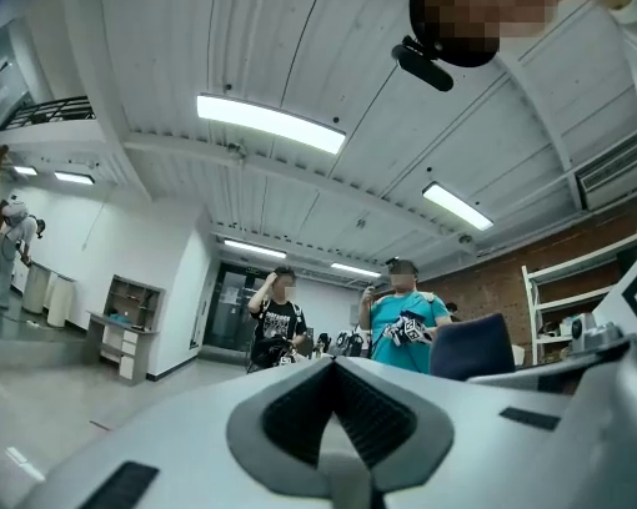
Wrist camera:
[request] Work out how far pixel (371, 278) is from the camera's viewpoint. (in m) Answer in a sentence.
[reply] The camera depth at pixel (371, 278) is 5.04 metres.
[request] How far apart, point to point, are pixel (180, 237) and pixel (259, 248) in m? Answer in a sentence.
[reply] The direct distance between pixel (180, 237) and pixel (259, 248) works out to 1.40 metres.
[request] What's the distance between pixel (274, 160) and pixel (153, 306) in m? Answer in a sentence.
[reply] Between pixel (274, 160) and pixel (153, 306), the distance is 2.58 metres.
